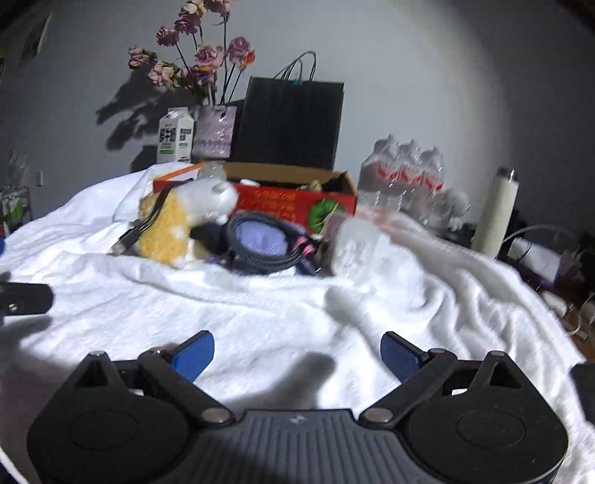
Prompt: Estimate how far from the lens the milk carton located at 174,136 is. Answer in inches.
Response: 24.2 in

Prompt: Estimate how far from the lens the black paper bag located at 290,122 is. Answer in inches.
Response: 24.2 in

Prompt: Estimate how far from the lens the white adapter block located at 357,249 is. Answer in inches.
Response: 11.0 in

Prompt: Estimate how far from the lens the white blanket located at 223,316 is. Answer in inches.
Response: 8.8 in

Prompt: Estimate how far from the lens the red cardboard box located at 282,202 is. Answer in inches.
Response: 15.4 in

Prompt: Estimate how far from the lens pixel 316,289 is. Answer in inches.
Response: 10.3 in

